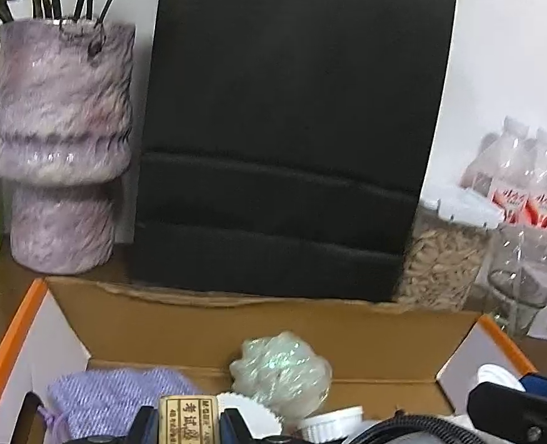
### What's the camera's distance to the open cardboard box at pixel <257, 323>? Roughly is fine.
31 cm.

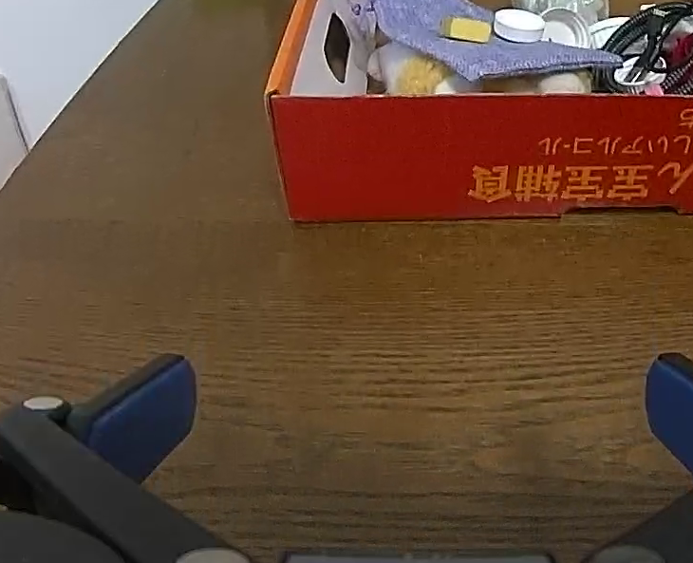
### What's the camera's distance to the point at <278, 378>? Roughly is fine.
28 cm.

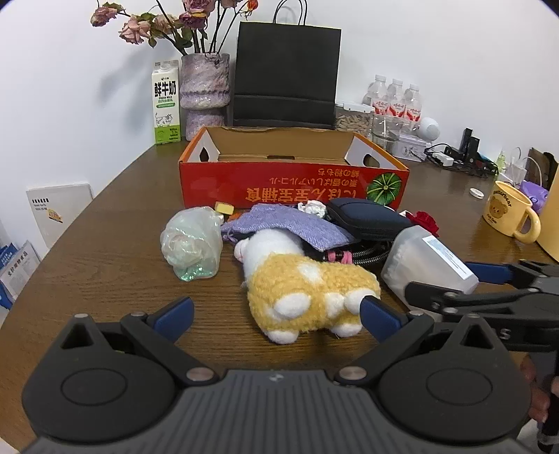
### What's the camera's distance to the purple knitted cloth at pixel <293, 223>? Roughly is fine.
24 cm.

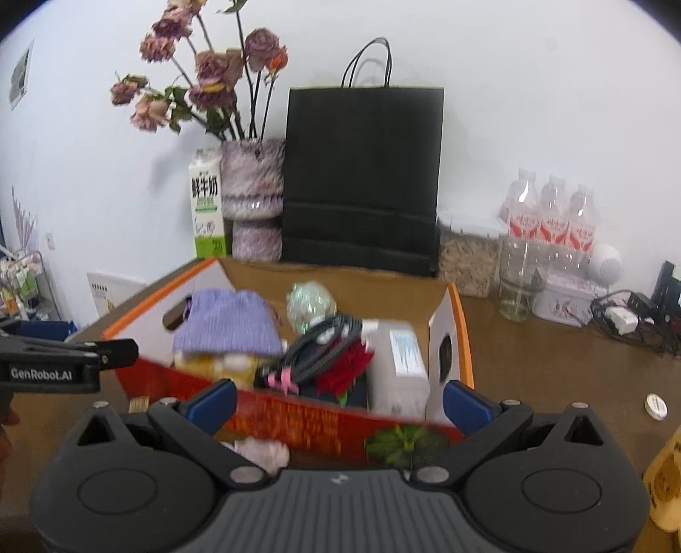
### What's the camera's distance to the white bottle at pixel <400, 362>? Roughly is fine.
25 cm.

